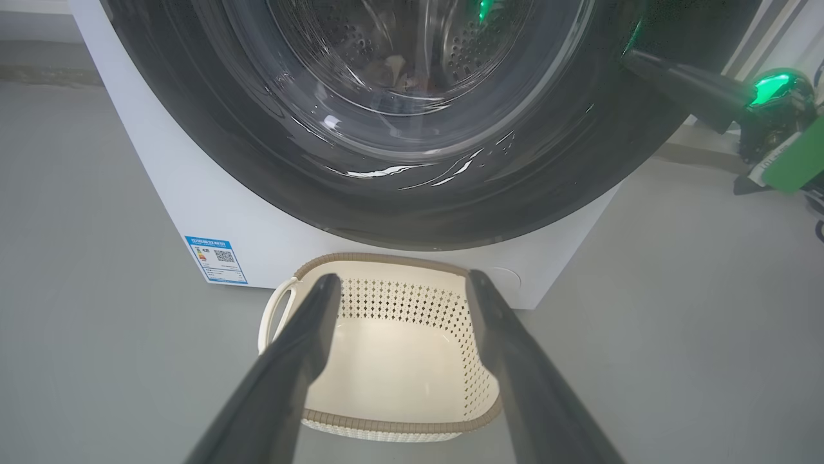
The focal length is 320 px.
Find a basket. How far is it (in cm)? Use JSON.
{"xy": [404, 387], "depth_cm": 46.1}
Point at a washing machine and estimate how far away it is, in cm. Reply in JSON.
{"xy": [430, 129], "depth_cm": 34.3}
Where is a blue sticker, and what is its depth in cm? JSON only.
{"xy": [213, 250], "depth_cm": 47.0}
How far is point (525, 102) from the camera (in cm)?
30.6
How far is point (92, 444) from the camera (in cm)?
36.6
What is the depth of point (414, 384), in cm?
46.7
